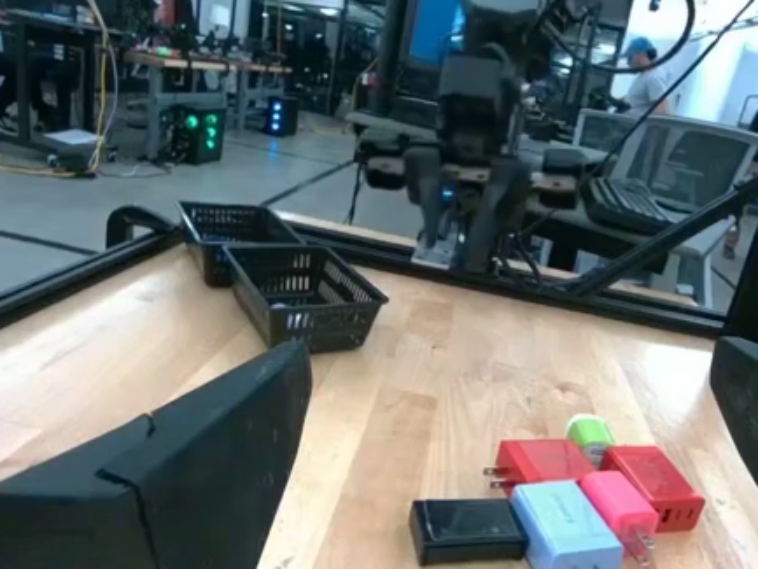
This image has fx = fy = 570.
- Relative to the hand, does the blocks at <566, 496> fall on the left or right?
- right
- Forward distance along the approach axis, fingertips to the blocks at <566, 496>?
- 18.5 centimetres
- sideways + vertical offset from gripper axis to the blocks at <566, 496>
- 5.8 centimetres right; 20.4 centimetres down
